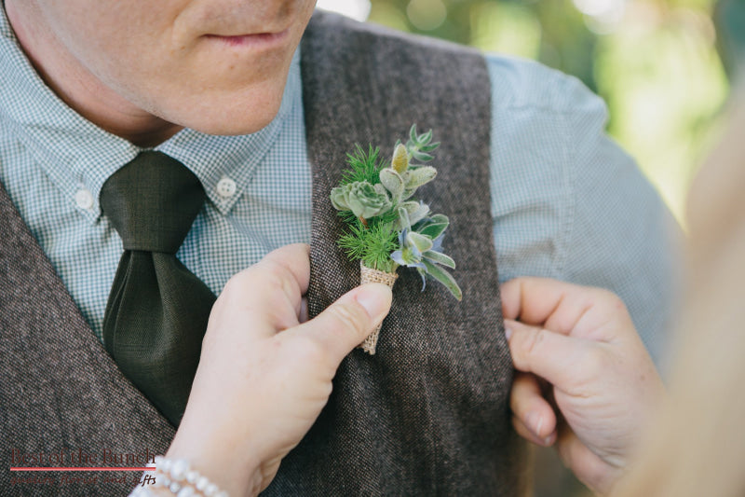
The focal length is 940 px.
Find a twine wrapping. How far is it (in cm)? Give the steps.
Location: (374, 279)
Edge pixels: (370, 354), (376, 269)
Apparent size = √((376 - 370)² + (354 - 269)²) = 85 px
Actual size ≈ 4.8 cm
Depth = focal length × actual size / apparent size = 940 × 4.8 / 85 = 53.1 cm
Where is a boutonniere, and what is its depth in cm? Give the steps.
Location: (392, 217)
Edge pixels: (373, 353), (379, 148)
Apparent size = √((379 - 373)² + (353 - 148)²) = 205 px
Actual size ≈ 11.1 cm
Depth = focal length × actual size / apparent size = 940 × 11.1 / 205 = 50.9 cm
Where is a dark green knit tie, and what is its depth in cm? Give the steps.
Location: (155, 280)
Edge pixels: (149, 151), (173, 423)
Apparent size = √((173 - 149)² + (423 - 151)²) = 273 px
Actual size ≈ 16.0 cm
Depth = focal length × actual size / apparent size = 940 × 16.0 / 273 = 55.1 cm
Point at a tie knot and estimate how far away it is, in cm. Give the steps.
Location: (152, 202)
Edge pixels: (129, 249), (173, 158)
Apparent size = √((173 - 129)² + (249 - 158)²) = 101 px
Actual size ≈ 6.1 cm
Depth = focal length × actual size / apparent size = 940 × 6.1 / 101 = 56.8 cm
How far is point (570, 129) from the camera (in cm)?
67.2
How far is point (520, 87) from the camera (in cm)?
67.7
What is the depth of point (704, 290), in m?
0.403
